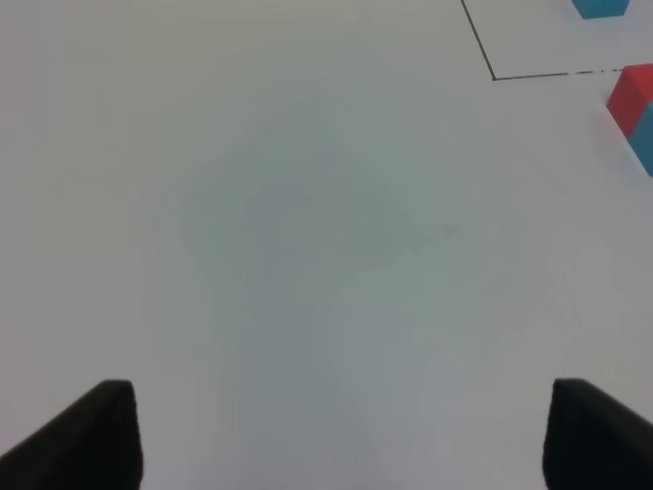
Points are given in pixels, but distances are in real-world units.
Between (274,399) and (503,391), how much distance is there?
0.134 metres

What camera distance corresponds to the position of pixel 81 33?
542 millimetres

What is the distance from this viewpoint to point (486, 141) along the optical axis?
0.485 metres

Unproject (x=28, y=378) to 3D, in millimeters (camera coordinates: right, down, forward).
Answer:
(-176, 75, 361)

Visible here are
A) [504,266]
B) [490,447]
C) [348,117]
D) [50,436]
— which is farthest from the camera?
[348,117]

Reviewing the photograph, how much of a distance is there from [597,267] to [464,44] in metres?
0.243

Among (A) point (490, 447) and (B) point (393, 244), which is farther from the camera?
(B) point (393, 244)

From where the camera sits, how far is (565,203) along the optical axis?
1.479 feet

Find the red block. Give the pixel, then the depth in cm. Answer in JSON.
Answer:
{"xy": [632, 97], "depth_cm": 46.4}

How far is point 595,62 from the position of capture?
1.777 feet

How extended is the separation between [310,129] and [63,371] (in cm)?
24.9

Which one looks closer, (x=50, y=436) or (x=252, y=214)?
(x=50, y=436)

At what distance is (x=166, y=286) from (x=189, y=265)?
0.020 m

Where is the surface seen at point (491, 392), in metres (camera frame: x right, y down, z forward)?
(0.093, 0.084, 0.365)

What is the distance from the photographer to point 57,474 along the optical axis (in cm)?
9.3

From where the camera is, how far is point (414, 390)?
1.194ft

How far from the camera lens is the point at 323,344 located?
380mm

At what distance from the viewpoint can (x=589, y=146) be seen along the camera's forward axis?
483mm
